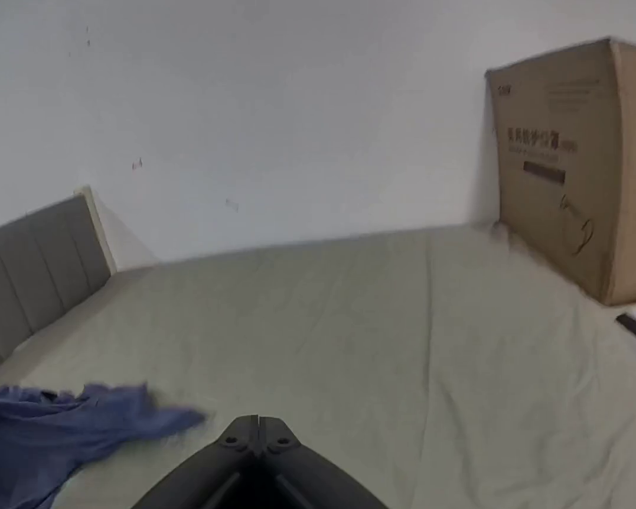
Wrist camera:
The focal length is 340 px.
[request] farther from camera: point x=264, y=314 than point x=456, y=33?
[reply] No.
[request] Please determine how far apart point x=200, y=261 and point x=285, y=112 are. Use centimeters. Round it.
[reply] 59 centimeters.
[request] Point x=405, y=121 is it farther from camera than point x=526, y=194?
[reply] Yes.
